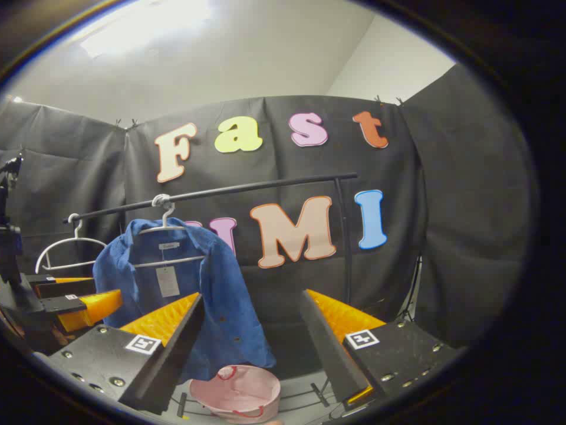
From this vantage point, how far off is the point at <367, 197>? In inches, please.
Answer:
32.7 inches.
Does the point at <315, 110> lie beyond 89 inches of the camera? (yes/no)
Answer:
No.
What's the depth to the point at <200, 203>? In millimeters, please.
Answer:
804 millimeters.
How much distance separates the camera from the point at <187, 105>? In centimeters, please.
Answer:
92.0 centimeters.
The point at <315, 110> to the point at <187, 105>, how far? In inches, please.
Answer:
31.5 inches.
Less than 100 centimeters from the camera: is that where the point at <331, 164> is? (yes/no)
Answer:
Yes.
